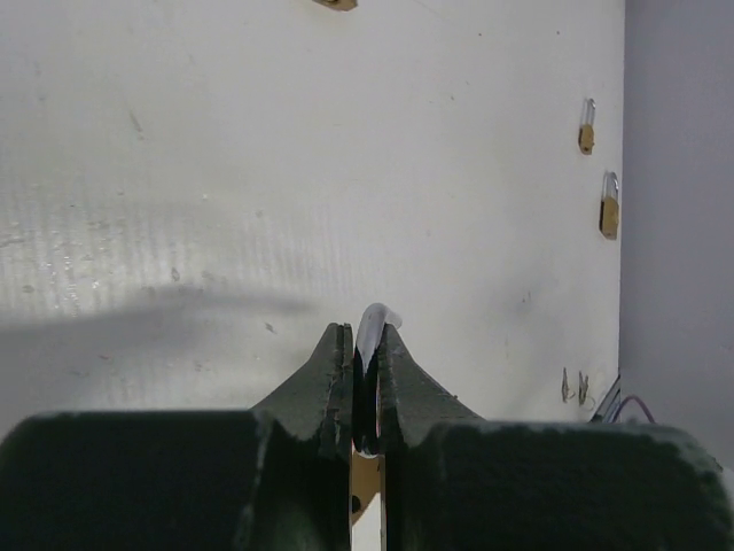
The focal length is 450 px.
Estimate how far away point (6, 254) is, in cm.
11.9
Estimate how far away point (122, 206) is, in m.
0.14
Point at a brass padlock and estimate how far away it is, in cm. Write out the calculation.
Position in the image: (610, 198)
Edges: (608, 172), (608, 238)
Span in the image = 238 − 172 = 66 px
True span ≈ 9.9 cm
Depth = focal length × true span / span in the image = 450 × 9.9 / 66 = 67.5 cm
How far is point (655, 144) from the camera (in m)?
0.80
